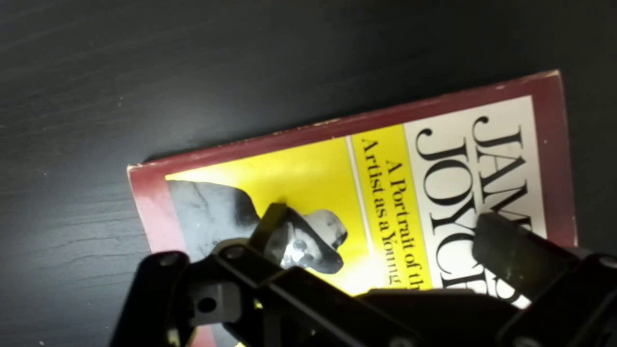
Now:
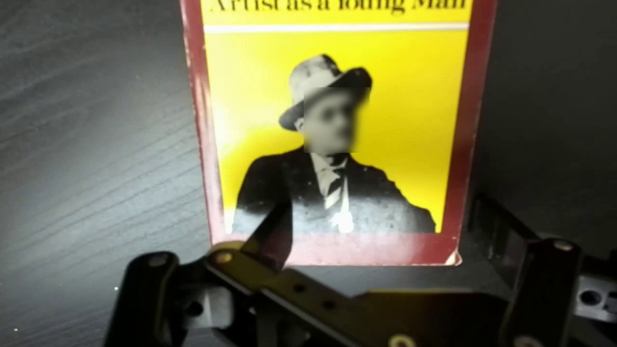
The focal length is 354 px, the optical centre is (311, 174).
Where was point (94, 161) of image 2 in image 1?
hidden
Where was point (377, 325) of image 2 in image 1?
on the gripper
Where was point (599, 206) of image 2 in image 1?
out of view
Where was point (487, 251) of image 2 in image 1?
on the gripper
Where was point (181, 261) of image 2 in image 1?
on the gripper
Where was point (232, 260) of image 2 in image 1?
on the gripper
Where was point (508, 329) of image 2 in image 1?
on the gripper
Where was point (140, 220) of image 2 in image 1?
hidden
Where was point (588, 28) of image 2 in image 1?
out of view
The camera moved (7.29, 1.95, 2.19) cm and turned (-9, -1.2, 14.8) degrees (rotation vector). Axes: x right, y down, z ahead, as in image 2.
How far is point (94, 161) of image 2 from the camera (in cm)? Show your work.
Match in image 1: hidden, so can't triangulate
Depth by eye ≈ 15.5 cm
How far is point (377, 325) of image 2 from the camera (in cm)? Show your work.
Match in image 1: it moves with the camera, so can't triangulate
Depth by eye ≈ 7.4 cm
